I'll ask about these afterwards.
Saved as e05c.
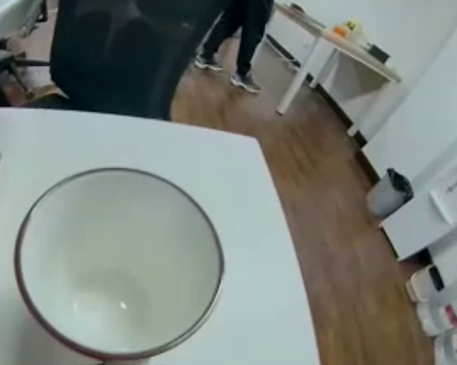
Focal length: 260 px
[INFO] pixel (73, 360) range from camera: 114mm
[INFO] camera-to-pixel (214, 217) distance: 246mm
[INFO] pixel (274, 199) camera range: 301mm
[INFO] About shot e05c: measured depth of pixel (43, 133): 231mm
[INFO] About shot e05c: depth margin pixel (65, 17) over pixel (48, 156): 388mm
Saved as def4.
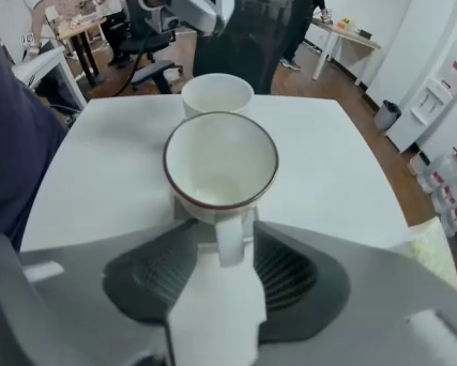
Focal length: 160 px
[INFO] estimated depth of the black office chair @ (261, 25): 431mm
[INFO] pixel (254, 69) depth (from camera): 595mm
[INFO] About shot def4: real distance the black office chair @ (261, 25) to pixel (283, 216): 681mm
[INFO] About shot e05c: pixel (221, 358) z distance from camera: 160mm
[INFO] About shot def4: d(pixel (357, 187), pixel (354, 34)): 2745mm
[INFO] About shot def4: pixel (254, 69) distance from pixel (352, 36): 2135mm
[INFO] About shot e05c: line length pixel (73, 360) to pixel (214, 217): 172mm
